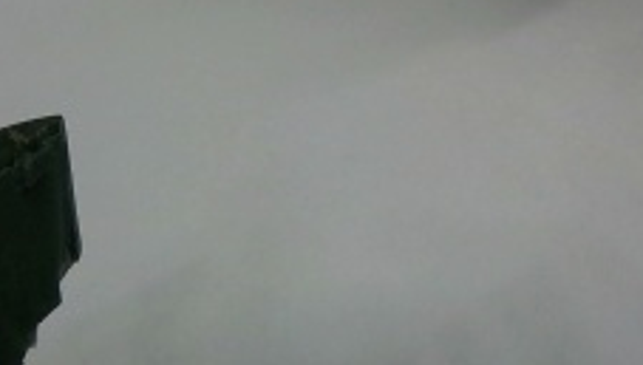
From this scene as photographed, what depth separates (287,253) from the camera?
0.187 metres

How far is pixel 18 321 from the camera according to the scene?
7.9 cm

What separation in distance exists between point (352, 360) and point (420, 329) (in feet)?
0.068

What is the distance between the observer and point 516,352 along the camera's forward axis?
0.548 feet

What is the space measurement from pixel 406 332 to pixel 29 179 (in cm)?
11.7

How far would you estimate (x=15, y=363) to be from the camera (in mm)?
78

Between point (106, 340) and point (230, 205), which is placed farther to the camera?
point (230, 205)

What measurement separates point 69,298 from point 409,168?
0.371ft

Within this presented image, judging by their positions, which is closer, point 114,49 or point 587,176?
point 587,176

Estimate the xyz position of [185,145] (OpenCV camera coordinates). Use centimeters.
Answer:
(-4.8, -1.3, 21.7)

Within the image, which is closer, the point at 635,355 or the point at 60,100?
the point at 635,355

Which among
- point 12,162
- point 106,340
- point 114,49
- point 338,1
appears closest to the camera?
point 12,162

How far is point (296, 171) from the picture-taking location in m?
0.210

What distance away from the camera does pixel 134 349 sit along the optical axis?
16.5 cm

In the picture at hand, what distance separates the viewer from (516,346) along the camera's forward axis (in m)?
0.168

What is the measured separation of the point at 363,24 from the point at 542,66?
7.9cm

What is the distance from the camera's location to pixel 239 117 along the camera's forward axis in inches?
8.97

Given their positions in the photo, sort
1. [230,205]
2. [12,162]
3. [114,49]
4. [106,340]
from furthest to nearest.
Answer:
[114,49], [230,205], [106,340], [12,162]

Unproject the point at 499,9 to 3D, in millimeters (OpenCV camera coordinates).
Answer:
(84, -82, 284)

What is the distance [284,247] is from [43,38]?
154mm

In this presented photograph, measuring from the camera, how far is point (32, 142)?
3.20 inches

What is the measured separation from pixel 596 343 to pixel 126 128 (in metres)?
0.166

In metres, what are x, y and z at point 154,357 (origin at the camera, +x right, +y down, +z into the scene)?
(-0.043, 0.045, 0.164)
